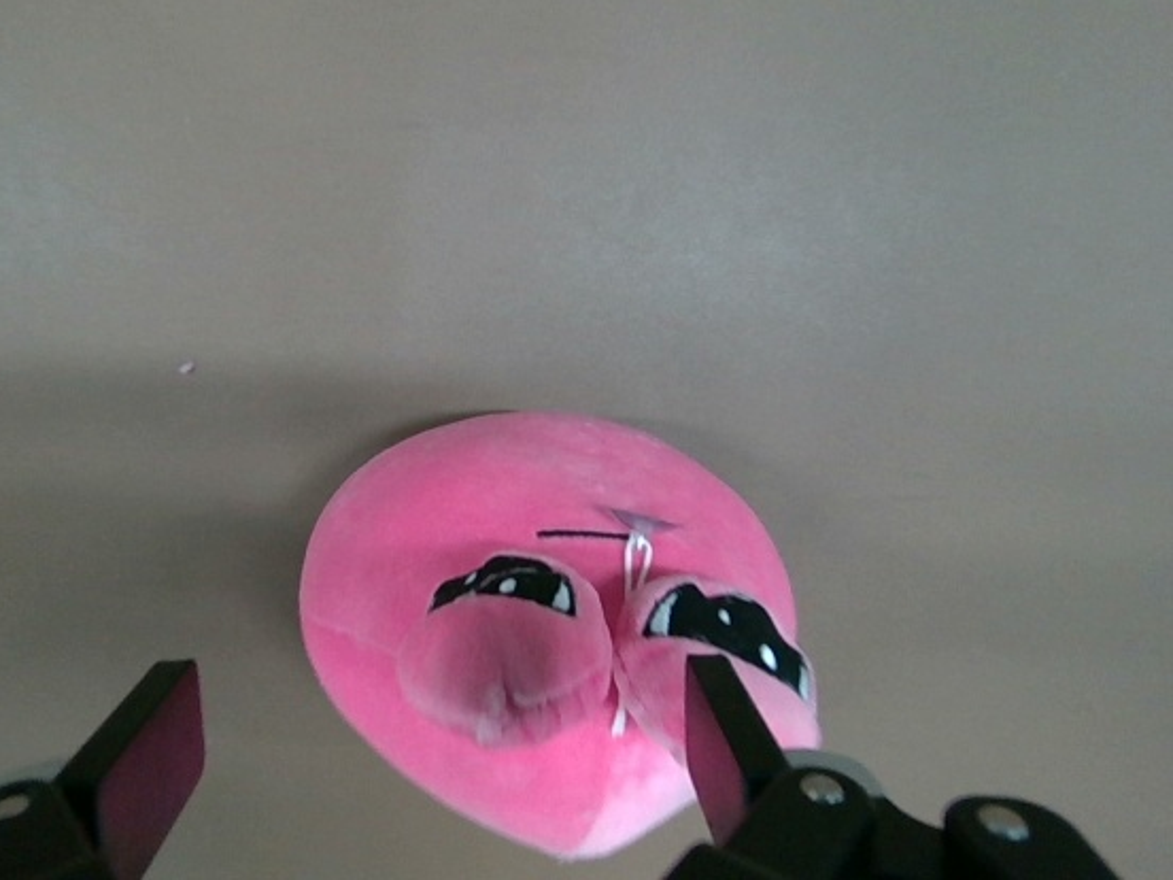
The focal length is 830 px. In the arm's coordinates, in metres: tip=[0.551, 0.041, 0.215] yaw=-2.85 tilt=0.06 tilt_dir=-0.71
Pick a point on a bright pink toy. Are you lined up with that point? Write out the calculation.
Bright pink toy: at (519, 577)
Going straight down, the gripper lands at: (460, 596)
Gap right in the picture ≈ 0.015 m
Gap up in the picture ≈ 0.002 m
Picture right, in the arm's axes = (cos(yaw), sin(yaw)) = (cos(-2.85), sin(-2.85)) = (-0.958, -0.287)
Picture up, in the arm's axes = (-sin(yaw), cos(yaw)) = (0.287, -0.958)
Move = gap right × picture right + gap up × picture up = 0.015 × (-0.958, -0.287) + 0.002 × (0.287, -0.958) = (-0.014, -0.006) m
New position = tip + move = (0.551, 0.041) + (-0.014, -0.006) = (0.537, 0.035) m
Length of the move = √((-0.014)² + (-0.006)²) = 0.015 m
Lined up (within 0.02 m)? 0.015 < 0.02, so yes
